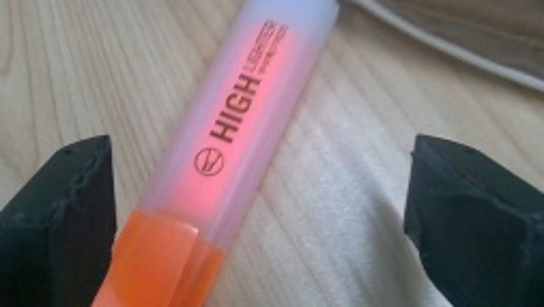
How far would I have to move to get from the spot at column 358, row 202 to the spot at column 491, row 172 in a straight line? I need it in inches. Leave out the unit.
1.7
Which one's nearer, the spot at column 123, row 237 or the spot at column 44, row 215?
spot at column 44, row 215
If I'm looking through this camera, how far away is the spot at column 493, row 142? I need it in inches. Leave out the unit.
5.0
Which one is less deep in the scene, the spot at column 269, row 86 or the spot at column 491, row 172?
spot at column 491, row 172
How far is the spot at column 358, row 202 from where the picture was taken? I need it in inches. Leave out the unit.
4.8
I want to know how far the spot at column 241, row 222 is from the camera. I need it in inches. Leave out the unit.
4.6
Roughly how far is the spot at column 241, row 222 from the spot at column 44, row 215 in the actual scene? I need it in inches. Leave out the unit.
2.4
